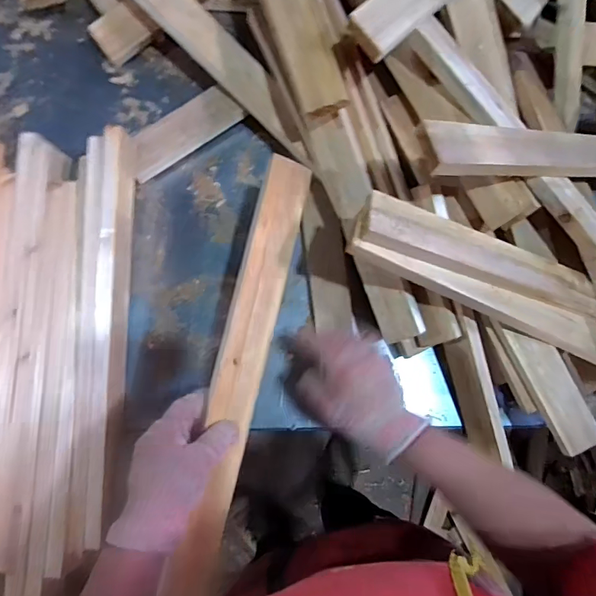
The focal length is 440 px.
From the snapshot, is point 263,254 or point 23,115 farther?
point 23,115

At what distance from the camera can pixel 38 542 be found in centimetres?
51.9

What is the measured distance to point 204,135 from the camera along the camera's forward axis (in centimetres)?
64.0

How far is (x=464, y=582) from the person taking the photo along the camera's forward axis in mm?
252

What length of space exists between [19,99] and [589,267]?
794 mm

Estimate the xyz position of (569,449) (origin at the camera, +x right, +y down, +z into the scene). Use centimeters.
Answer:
(33.4, 18.6, 49.8)

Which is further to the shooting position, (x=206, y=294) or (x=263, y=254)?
(x=206, y=294)

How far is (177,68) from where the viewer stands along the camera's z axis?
684mm

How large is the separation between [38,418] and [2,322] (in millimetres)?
121

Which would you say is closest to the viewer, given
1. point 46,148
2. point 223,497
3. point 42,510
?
point 223,497

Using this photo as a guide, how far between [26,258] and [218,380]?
0.945ft

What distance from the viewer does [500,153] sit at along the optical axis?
45.5 cm

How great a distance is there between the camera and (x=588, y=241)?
501 millimetres

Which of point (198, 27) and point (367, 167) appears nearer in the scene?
point (367, 167)

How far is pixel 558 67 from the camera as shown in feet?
1.92

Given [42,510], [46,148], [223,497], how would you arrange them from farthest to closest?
1. [46,148]
2. [42,510]
3. [223,497]

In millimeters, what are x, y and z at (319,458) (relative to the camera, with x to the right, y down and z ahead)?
(69, 498, 1325)

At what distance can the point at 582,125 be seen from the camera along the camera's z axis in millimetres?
683

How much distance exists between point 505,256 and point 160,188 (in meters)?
0.47

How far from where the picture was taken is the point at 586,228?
0.50 m

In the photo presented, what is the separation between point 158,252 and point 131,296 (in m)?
0.07

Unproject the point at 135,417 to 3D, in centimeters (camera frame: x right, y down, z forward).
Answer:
(-20.7, 15.7, 58.5)

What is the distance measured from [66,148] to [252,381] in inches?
16.31
